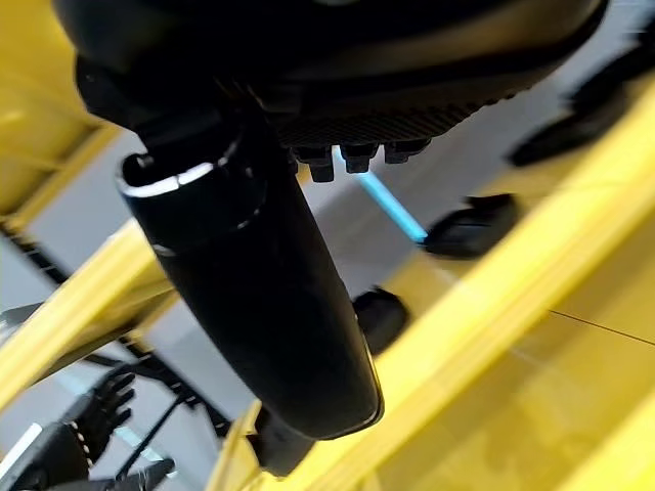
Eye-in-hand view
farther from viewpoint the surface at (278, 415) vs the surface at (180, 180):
The surface at (278, 415).
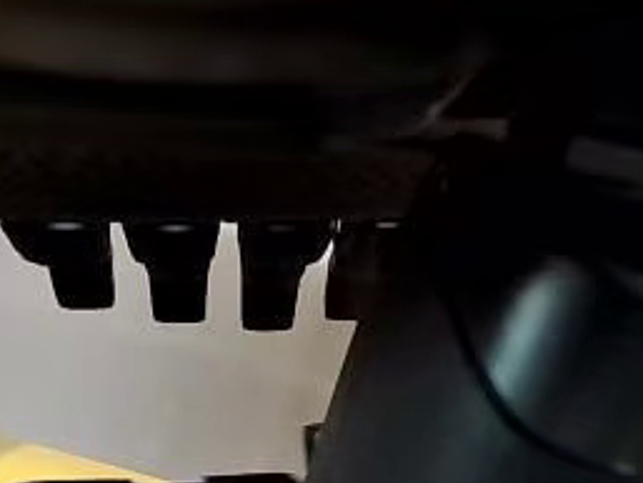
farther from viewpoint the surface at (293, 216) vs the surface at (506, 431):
The surface at (293, 216).
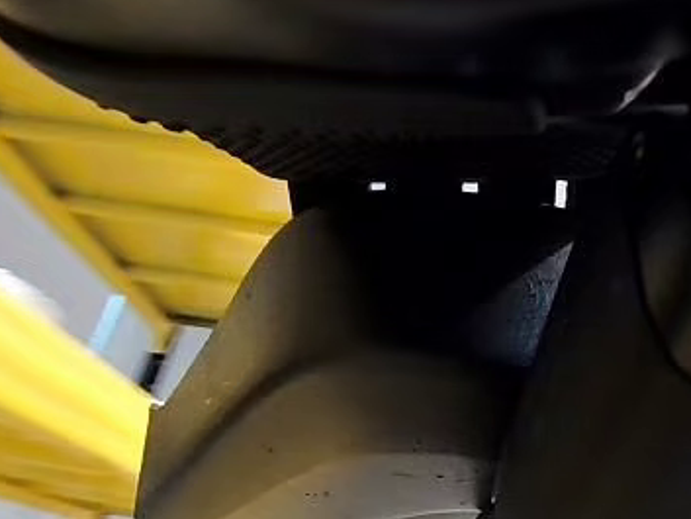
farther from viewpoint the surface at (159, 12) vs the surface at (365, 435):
The surface at (365, 435).
